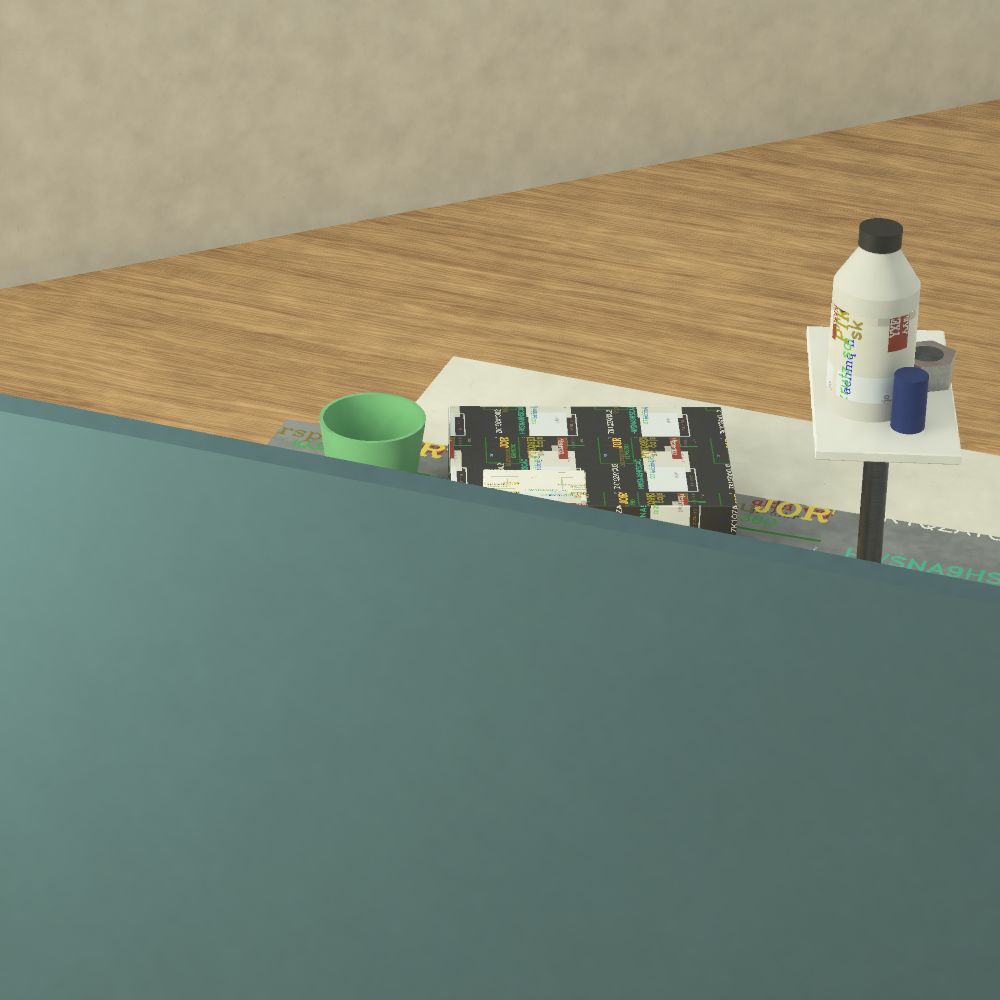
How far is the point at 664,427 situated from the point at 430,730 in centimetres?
79.3

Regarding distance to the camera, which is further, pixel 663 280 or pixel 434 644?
pixel 663 280

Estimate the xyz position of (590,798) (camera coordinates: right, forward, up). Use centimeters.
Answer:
(5.3, 217.0, -17.5)

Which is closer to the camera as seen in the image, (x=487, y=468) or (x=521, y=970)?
(x=521, y=970)

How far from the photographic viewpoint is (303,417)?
4.966m

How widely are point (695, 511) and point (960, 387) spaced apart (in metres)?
2.302

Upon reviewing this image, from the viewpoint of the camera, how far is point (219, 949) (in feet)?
7.625

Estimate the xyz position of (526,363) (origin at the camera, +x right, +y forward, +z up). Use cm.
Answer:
(3.7, 511.5, 18.8)

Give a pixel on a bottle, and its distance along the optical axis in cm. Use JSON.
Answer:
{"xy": [871, 324], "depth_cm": 254.8}

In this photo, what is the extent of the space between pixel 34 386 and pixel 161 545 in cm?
287.5

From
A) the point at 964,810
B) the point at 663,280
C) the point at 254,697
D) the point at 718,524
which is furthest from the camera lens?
the point at 663,280

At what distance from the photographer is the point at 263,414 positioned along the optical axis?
497.1 centimetres

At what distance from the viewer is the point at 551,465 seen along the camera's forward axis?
287.9 centimetres

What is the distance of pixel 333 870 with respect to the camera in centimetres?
226.3

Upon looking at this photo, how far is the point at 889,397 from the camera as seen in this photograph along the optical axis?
2.577 m

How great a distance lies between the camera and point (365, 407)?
2.906 m

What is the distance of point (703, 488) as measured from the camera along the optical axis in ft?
9.356

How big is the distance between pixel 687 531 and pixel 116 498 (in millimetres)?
349
